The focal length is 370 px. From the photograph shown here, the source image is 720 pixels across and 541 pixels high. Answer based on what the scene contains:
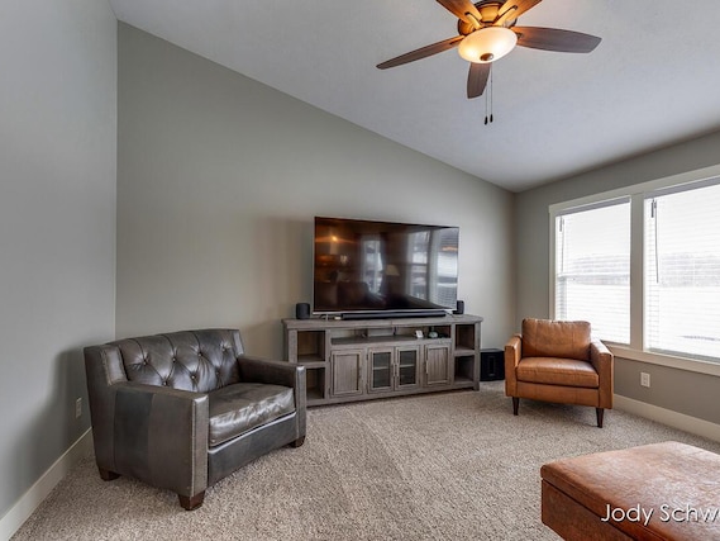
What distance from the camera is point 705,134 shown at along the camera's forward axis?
286 cm

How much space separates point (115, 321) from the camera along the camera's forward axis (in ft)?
10.8

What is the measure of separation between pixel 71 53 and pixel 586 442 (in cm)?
444

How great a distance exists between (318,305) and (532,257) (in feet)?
9.17

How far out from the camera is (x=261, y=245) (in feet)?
12.3

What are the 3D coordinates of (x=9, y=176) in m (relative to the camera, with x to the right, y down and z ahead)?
(-1.65, -0.44, 1.80)

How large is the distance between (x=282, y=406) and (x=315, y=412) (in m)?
0.95

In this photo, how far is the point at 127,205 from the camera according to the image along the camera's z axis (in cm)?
334

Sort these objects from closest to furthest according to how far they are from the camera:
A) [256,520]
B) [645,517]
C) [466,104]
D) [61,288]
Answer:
[645,517]
[256,520]
[61,288]
[466,104]

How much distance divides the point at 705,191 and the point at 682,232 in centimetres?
35

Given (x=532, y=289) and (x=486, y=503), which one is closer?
(x=486, y=503)

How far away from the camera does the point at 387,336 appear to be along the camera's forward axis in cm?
404

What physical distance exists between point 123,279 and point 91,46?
1808 mm

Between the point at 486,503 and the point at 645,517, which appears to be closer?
the point at 645,517

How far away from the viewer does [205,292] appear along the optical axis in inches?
141

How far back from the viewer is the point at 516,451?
256 cm

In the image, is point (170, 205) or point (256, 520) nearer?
point (256, 520)

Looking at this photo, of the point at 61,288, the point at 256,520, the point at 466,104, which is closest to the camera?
the point at 256,520

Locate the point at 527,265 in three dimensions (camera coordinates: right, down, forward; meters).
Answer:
(2.15, -0.07, 4.68)

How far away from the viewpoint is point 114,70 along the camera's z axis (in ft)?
10.6

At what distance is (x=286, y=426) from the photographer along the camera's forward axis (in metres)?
2.52

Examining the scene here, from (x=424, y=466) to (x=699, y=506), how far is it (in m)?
1.43

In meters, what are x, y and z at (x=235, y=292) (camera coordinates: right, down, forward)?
(-1.21, 0.21, 3.67)
